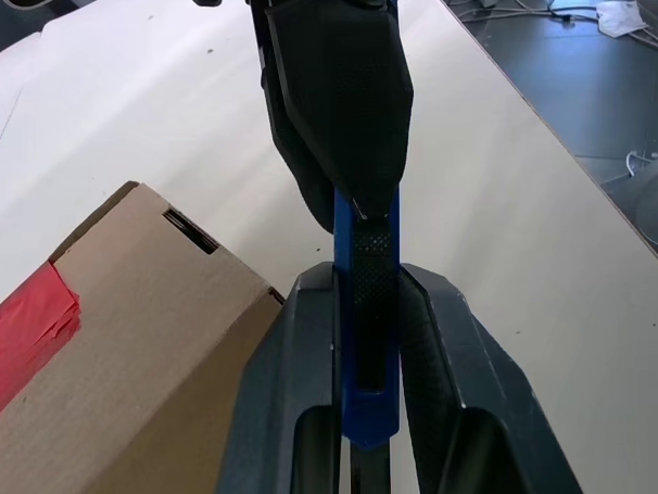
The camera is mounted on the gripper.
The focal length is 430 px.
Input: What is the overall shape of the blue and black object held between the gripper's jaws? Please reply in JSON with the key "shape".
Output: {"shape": "long and narrow"}
Input: The blue cutter at <368, 315> — depth? I need it in cm.
Output: 9 centimeters
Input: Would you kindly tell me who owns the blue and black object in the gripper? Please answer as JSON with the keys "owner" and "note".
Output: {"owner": null, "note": "The photo can't show who owns it, so I can't tell."}
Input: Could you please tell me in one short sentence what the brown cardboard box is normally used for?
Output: It is normally used for storing or shipping things.
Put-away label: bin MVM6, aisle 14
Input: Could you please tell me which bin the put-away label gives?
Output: Bin MVM6
